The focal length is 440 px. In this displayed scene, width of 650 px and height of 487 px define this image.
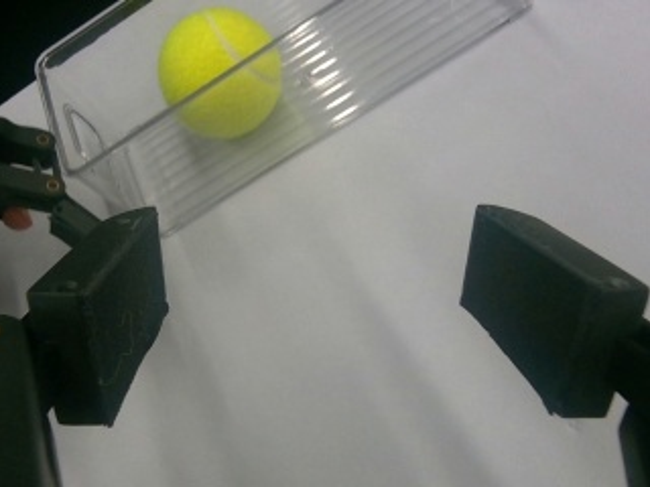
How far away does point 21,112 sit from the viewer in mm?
338

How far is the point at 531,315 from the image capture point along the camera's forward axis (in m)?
0.087

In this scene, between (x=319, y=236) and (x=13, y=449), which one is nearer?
(x=13, y=449)

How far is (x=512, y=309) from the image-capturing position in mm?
92

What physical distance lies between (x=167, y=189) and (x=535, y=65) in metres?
0.216

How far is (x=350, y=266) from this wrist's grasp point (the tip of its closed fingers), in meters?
0.105

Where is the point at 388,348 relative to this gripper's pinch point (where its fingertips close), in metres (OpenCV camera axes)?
(0.029, 0.037, 0.084)

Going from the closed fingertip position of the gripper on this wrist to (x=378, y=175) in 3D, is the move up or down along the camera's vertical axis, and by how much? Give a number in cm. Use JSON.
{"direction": "up", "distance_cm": 4.4}

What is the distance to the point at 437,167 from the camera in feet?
0.752

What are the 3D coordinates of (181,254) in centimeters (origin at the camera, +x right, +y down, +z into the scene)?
(-8.2, 0.6, 24.5)

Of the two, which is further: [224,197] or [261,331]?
[224,197]

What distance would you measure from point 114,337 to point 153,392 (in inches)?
6.23

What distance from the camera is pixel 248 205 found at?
0.248 m

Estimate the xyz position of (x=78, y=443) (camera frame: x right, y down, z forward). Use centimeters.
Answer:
(-12.5, 10.2, 21.1)

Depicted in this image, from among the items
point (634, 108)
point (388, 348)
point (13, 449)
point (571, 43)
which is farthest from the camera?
point (571, 43)

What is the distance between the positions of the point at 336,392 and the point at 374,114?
153mm

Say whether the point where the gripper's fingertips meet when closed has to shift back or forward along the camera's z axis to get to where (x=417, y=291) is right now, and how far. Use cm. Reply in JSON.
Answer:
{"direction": "forward", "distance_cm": 9.1}

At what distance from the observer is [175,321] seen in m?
0.228

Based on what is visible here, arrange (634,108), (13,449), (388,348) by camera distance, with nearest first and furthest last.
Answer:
(13,449) → (388,348) → (634,108)

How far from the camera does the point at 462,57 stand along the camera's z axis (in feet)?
0.836

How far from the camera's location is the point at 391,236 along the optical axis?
219mm

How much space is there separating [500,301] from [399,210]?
0.432 feet

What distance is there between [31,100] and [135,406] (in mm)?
280

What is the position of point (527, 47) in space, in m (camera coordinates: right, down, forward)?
(0.108, -0.105, 0.247)

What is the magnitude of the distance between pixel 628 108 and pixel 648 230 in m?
0.063

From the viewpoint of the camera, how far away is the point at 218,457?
0.193 meters
